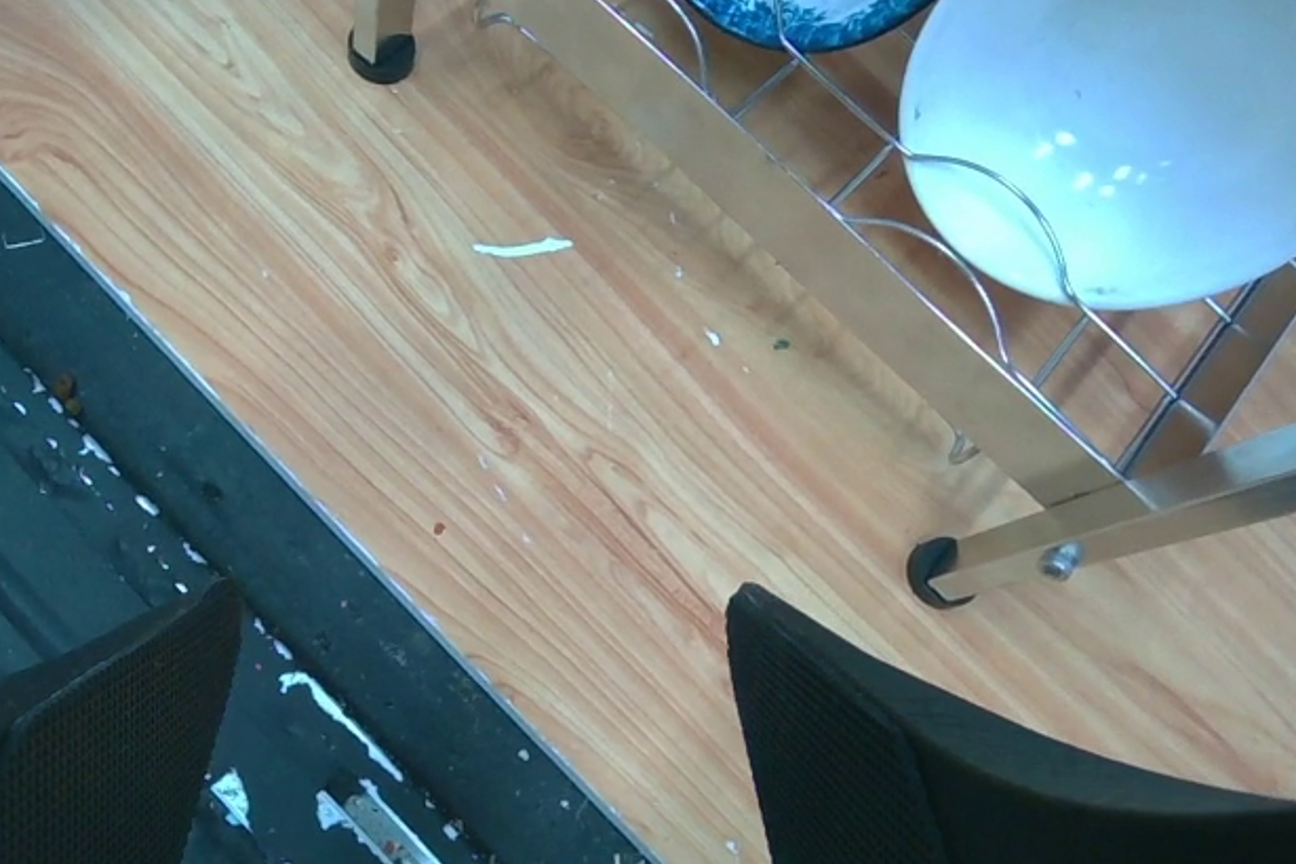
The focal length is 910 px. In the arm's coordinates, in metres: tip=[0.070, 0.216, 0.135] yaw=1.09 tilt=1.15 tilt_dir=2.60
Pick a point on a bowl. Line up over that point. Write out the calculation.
Bowl: pixel (1185, 110)
Where the gripper would land: (435, 667)
Offset right in the image ≈ 0.196 m
Offset up in the image ≈ 0.146 m
Image right, in the arm's axes = (cos(yaw), sin(yaw)) = (cos(1.09), sin(1.09)) = (0.462, 0.887)
Image up, in the arm's axes = (-sin(yaw), cos(yaw)) = (-0.887, 0.462)
Move = offset right * image right + offset up * image up = 0.196 * (0.462, 0.887) + 0.146 * (-0.887, 0.462) = (-0.039, 0.241) m
Goal = tip + move = (0.070, 0.216) + (-0.039, 0.241) = (0.031, 0.457) m
Distance to move = sqrt((-0.039)^2 + 0.241^2) = 0.244 m
Lined up to begin with (within 0.02 m)? 0.244 >= 0.02, so no
